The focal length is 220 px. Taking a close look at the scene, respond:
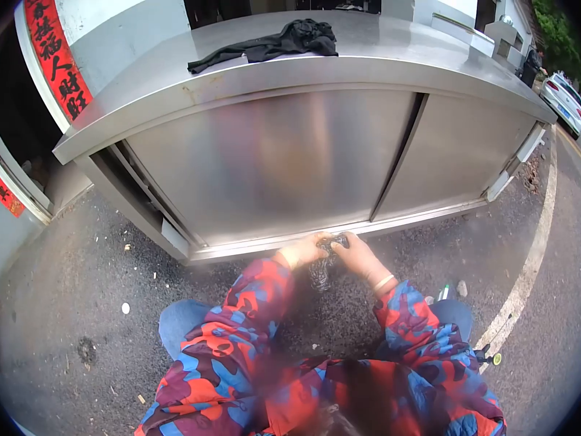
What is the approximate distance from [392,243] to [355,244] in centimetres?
56.9

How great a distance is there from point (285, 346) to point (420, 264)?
0.688 metres

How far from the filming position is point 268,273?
1.427 ft

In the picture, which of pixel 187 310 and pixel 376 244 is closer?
pixel 187 310

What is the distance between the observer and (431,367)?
0.713 feet

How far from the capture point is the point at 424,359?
260 mm

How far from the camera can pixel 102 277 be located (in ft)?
3.123

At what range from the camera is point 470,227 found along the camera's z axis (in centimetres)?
94.6

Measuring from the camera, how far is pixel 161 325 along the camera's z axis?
361mm

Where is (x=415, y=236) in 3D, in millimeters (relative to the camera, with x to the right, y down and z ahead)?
(606, 88, 948)

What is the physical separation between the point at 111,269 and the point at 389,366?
141.7 cm

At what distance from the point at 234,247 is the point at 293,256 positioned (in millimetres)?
376

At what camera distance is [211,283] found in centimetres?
90.7

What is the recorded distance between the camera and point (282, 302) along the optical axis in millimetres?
391

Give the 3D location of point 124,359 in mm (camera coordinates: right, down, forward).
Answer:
(-822, 707, 698)

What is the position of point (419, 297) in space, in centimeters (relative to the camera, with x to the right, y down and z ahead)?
(25.0, 15.3, 35.6)

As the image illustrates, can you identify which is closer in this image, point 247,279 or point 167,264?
point 247,279

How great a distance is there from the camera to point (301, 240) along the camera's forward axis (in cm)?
49.3

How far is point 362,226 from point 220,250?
520mm

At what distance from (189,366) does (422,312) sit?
388 mm
